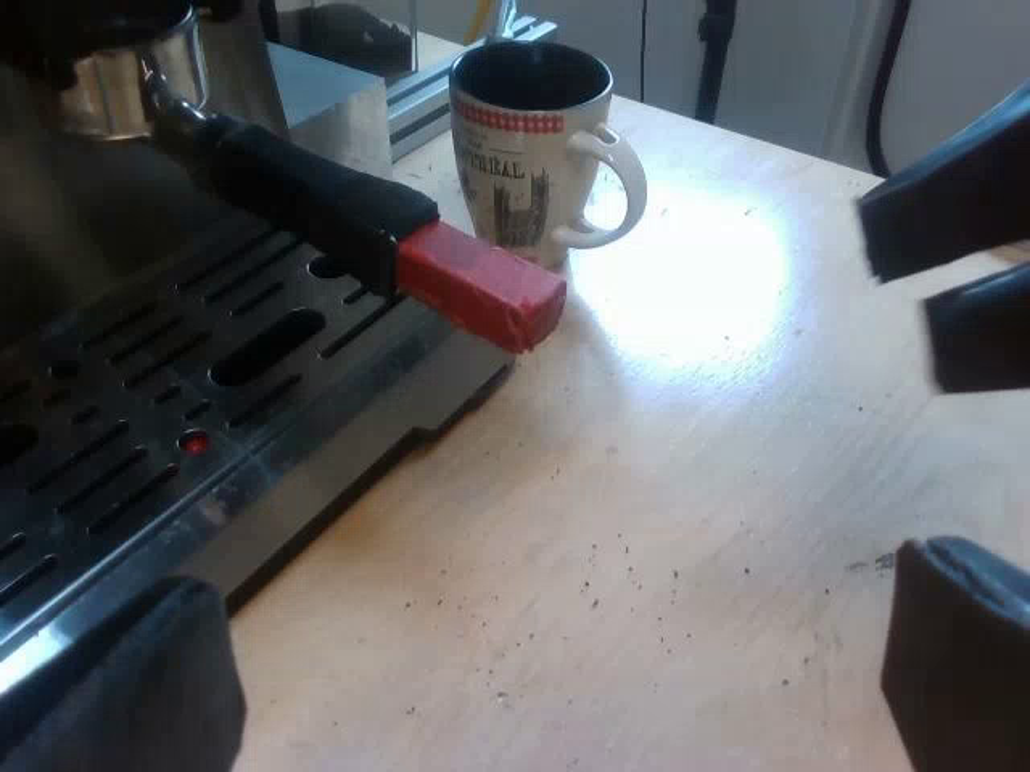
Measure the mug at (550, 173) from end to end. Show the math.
True size: about 11.0 cm
Opposite edges: (506, 42), (575, 247)
Size in pixels = sqrt((575 - 506)^2 + (247 - 42)^2) = 216 px
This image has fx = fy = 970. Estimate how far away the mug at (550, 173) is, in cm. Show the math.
Depth = focal length * true size / size in pixels = 970 * 11.0 / 216 = 49.4 cm
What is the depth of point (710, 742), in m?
0.330
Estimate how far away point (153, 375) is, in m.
0.379
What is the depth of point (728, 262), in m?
0.546
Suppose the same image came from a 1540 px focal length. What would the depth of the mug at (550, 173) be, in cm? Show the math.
Depth = focal length * true size / size in pixels = 1540 * 11.0 / 216 = 78.4 cm
